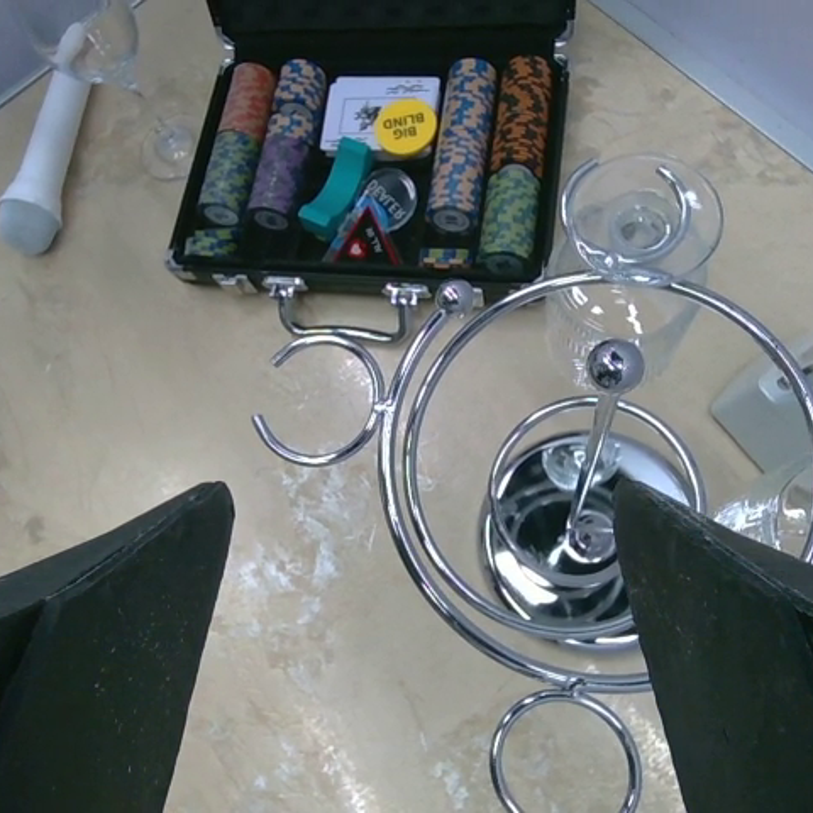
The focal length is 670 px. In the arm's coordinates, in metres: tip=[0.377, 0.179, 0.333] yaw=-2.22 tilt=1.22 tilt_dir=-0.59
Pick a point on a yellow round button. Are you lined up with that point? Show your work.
Yellow round button: pixel (405, 127)
Spot straight below the gripper: (493, 600)
Offset right in the image ≈ -0.056 m
Offset up in the image ≈ 0.357 m
Image right, in the arm's axes = (cos(yaw), sin(yaw)) = (cos(-2.22), sin(-2.22)) = (-0.605, -0.797)
Image up, in the arm's axes = (-sin(yaw), cos(yaw)) = (0.797, -0.605)
Move = offset right · image right + offset up · image up = -0.056 · (-0.605, -0.797) + 0.357 · (0.797, -0.605) = (0.318, -0.171) m
Target = tip + move = (0.377, 0.179) + (0.318, -0.171) = (0.695, 0.008) m
Length of the move = √(0.318² + (-0.171)²) = 0.361 m
Lined up (within 0.02 m)? 0.361 ≥ 0.02, so no
